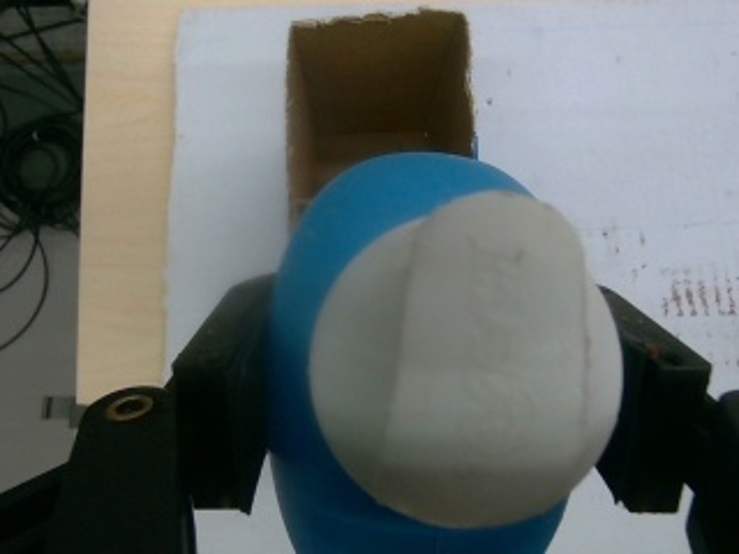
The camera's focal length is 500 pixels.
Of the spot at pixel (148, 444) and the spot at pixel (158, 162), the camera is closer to the spot at pixel (148, 444).
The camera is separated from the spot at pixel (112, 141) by 45.5 cm.
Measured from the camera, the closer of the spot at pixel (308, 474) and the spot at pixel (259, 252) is the spot at pixel (308, 474).
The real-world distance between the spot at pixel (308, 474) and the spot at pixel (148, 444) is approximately 2.6 cm.
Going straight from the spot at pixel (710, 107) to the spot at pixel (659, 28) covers 8.3 cm.
